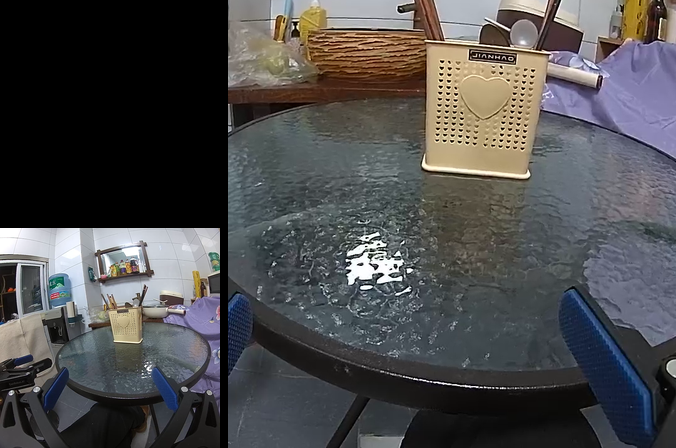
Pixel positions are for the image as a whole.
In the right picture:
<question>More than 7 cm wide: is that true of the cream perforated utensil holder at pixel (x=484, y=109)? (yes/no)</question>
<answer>Yes.</answer>
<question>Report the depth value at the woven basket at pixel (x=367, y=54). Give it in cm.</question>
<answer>94.6</answer>
